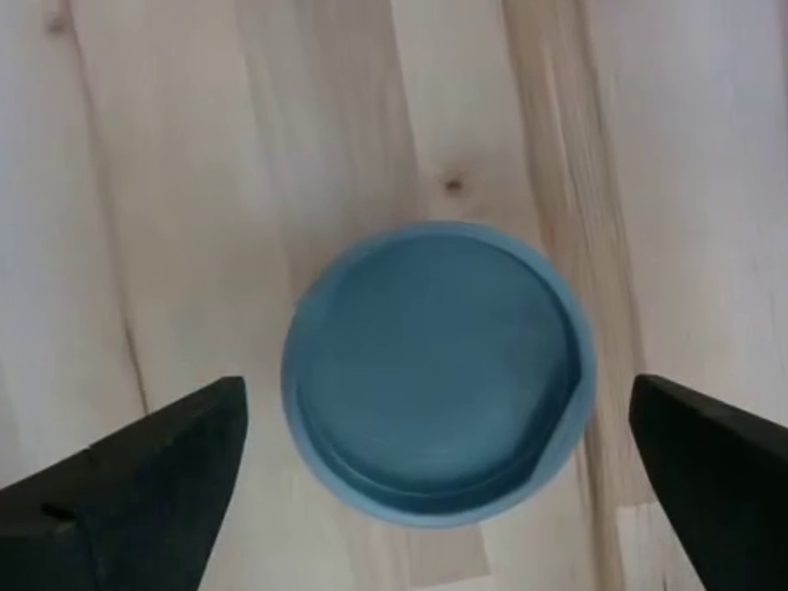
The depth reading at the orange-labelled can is 11.6 centimeters.
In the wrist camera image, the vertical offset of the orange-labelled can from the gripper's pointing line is 0.4 centimeters up.
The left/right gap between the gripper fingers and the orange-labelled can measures 0.2 centimeters left.
